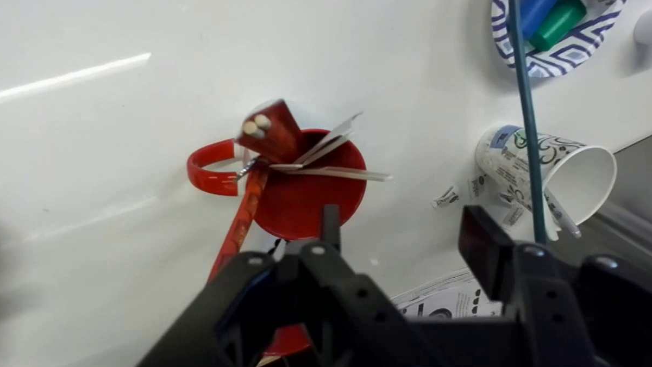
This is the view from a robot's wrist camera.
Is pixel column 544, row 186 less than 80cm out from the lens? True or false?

true

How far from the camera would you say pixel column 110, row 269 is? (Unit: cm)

around 38.5cm

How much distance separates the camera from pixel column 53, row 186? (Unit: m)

around 0.336m

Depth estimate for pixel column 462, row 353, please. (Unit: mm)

around 85mm

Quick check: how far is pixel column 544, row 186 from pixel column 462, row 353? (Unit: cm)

around 31.7cm

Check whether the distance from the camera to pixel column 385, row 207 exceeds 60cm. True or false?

false

